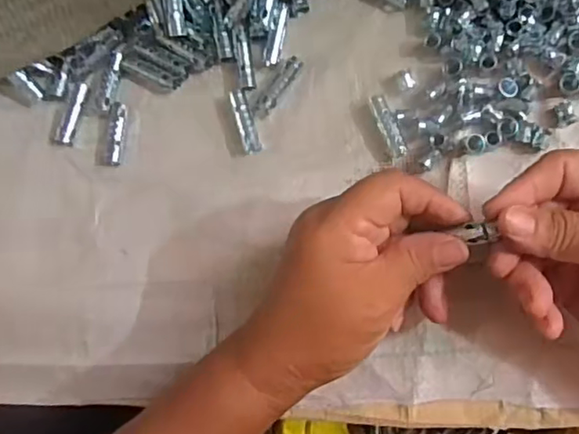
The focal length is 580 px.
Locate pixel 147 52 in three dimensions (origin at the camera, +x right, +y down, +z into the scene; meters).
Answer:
(-0.088, -0.104, 0.373)

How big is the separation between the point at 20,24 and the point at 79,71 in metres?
0.046

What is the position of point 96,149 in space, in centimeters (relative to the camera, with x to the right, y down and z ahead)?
(-12.1, -4.4, 38.5)

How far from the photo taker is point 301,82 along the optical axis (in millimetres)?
356

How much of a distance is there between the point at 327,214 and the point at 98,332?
7.27 inches

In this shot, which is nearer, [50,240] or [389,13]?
[389,13]

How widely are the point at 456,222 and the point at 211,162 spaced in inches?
6.47

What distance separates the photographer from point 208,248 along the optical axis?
356 mm

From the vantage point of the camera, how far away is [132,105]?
0.381m

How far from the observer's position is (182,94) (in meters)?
0.377

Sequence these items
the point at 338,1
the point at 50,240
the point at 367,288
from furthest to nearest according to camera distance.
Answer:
1. the point at 50,240
2. the point at 338,1
3. the point at 367,288

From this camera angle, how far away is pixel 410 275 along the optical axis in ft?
0.876

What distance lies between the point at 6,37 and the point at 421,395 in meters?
0.314

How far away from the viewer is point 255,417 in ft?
0.910

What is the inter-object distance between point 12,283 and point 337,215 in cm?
23.9

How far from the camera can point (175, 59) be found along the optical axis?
0.370 m

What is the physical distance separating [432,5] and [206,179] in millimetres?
172

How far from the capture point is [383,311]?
26.0cm

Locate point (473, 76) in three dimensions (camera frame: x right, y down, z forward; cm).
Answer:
(10.8, -8.2, 32.8)

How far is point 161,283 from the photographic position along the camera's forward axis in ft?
1.188

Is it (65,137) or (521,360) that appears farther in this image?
(65,137)

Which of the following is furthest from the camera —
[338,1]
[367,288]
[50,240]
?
[50,240]

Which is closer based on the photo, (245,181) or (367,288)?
(367,288)
